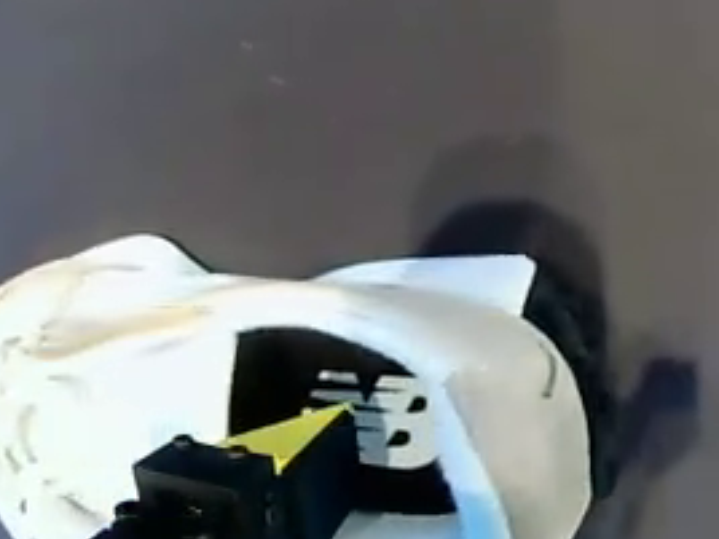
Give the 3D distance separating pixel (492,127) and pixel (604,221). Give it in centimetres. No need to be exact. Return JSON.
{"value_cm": 5}
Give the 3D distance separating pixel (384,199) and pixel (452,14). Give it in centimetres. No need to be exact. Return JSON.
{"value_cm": 7}
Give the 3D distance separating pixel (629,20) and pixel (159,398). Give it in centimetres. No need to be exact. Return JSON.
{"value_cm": 20}
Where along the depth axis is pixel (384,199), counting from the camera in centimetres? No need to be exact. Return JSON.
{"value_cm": 21}
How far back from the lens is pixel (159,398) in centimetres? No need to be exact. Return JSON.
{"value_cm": 13}
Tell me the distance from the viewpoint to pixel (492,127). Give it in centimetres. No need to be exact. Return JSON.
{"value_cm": 20}
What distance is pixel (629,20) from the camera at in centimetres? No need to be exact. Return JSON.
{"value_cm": 18}
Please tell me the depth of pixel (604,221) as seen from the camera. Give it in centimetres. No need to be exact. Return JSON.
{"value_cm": 19}
